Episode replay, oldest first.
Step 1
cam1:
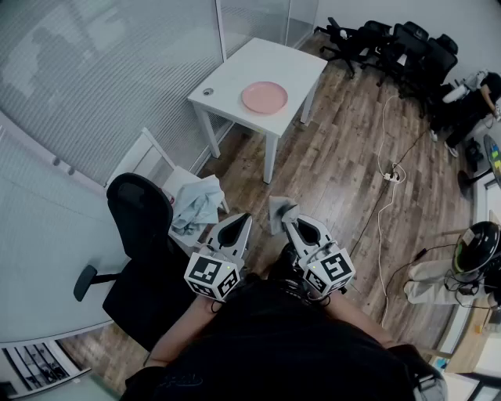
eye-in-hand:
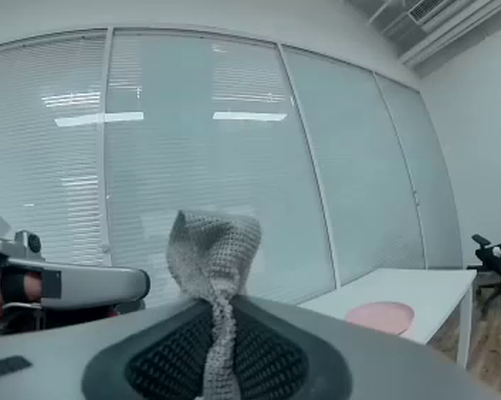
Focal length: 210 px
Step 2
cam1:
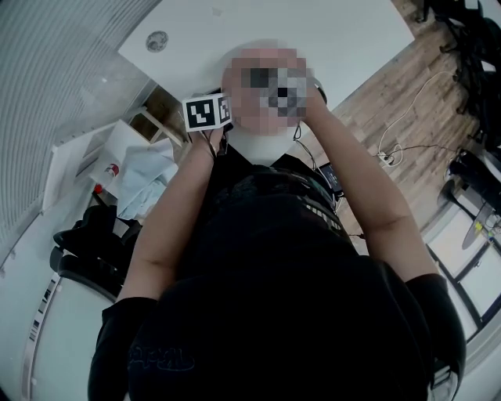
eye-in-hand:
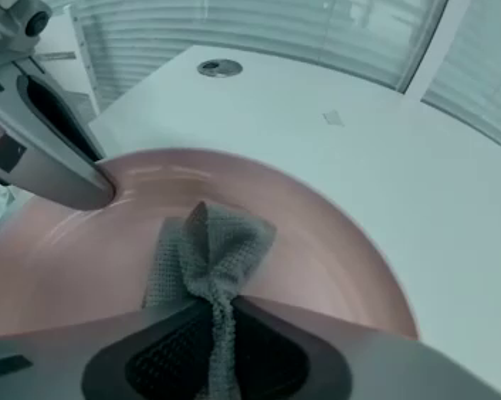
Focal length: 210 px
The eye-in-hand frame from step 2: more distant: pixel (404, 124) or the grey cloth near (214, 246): Pixel (404, 124)
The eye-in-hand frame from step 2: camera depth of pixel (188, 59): 0.30 m
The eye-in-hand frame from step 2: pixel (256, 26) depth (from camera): 0.31 m
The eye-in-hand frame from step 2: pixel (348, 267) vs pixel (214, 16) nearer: Pixel (348, 267)
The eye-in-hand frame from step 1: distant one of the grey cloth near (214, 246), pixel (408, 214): Pixel (408, 214)
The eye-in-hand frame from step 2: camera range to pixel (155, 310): 0.09 m
